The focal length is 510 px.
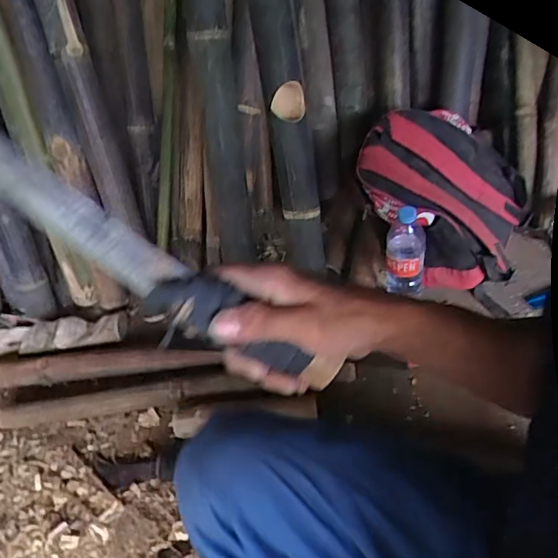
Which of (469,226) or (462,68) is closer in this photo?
(469,226)

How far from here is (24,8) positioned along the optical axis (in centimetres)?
82.0

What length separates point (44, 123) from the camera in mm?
905

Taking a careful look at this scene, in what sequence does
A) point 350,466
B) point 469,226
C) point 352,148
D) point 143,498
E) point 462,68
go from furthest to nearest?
1. point 352,148
2. point 462,68
3. point 469,226
4. point 143,498
5. point 350,466

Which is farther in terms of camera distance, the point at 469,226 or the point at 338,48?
the point at 338,48

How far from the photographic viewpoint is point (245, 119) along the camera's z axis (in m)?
1.105

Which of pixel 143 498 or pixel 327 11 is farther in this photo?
pixel 327 11

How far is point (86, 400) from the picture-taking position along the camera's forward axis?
897 mm

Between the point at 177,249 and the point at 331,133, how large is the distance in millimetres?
450

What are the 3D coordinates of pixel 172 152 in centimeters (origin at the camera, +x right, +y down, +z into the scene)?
(-23.2, -27.5, 110.0)

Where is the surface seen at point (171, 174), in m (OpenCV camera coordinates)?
(-0.240, -0.233, 1.130)

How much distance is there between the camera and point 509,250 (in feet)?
3.403

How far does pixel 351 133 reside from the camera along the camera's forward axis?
1176 millimetres

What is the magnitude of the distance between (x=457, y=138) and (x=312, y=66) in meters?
0.366

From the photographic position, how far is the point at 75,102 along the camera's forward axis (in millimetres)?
860

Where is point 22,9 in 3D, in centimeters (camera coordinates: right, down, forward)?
(-41.9, -43.9, 82.4)

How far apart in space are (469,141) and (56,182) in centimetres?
91.6

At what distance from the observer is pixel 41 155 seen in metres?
0.946

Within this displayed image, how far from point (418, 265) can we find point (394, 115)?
324 mm

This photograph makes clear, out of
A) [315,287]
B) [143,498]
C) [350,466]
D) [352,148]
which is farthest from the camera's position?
[352,148]

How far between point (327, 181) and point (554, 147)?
47.6 cm

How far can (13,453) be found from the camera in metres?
0.902

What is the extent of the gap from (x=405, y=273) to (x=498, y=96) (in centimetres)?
54.9
